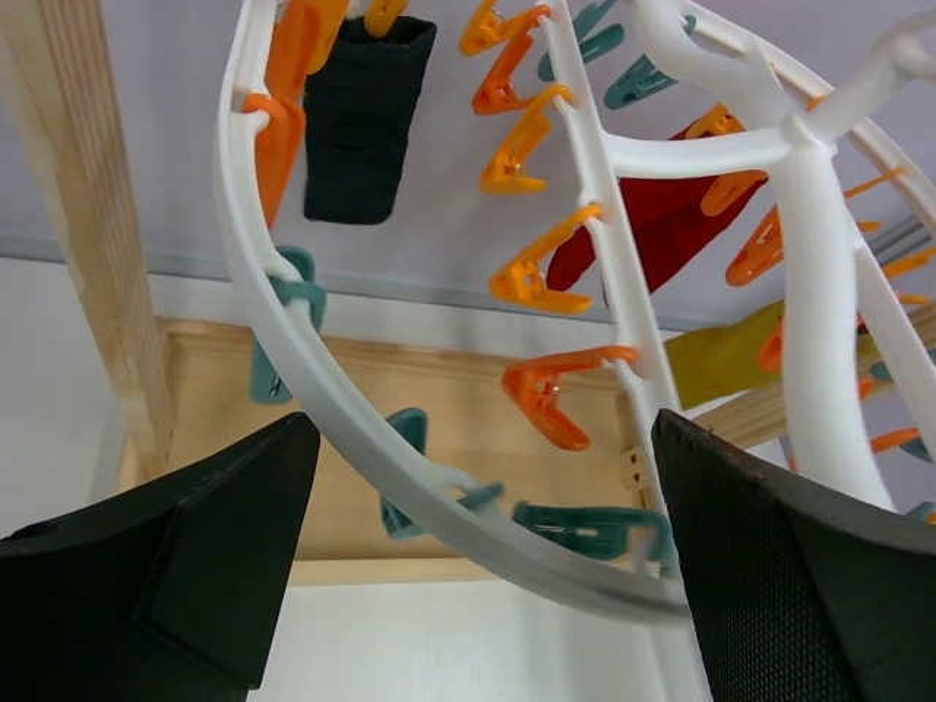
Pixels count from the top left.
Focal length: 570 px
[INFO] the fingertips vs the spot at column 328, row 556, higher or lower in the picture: higher
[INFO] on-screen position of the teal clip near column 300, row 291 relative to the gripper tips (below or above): above
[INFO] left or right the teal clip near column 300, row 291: left
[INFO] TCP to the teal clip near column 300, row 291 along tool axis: 2.3 centimeters
